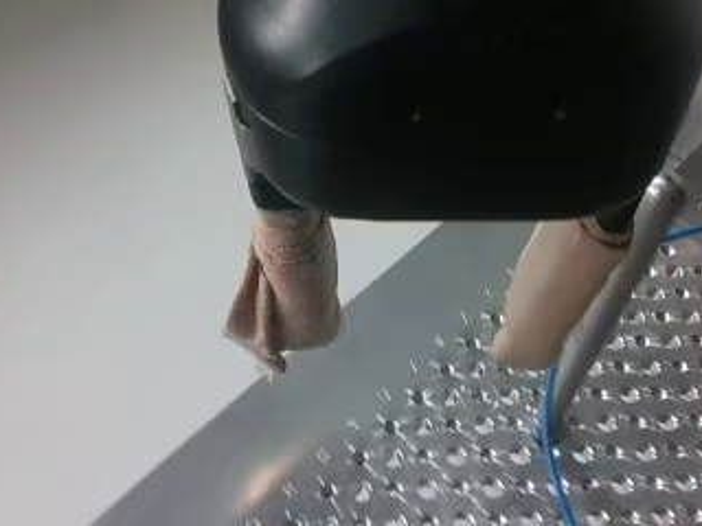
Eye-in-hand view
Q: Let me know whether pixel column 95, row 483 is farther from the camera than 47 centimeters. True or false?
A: false
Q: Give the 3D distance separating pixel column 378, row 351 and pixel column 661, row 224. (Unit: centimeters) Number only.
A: 17.1
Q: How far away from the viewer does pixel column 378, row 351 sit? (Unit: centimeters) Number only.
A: 32.6
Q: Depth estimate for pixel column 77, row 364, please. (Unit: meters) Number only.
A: 0.328
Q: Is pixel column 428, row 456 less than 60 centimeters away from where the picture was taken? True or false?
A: true
